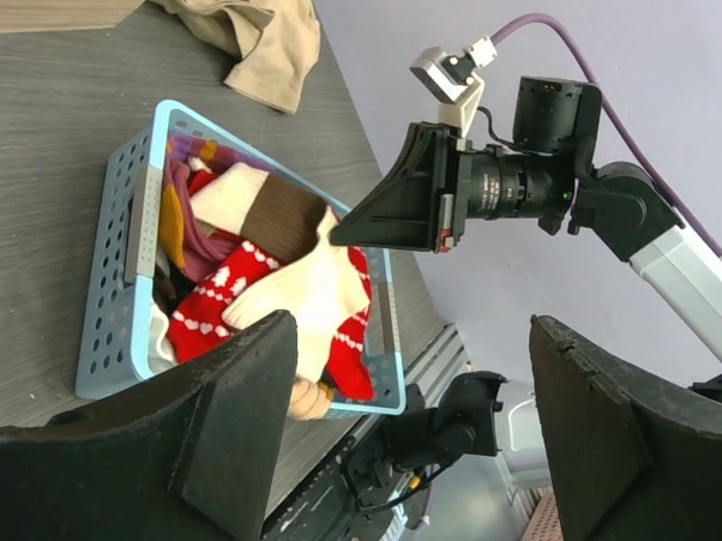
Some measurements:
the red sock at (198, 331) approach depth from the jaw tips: 103 mm.
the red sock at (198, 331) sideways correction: 147 mm left.
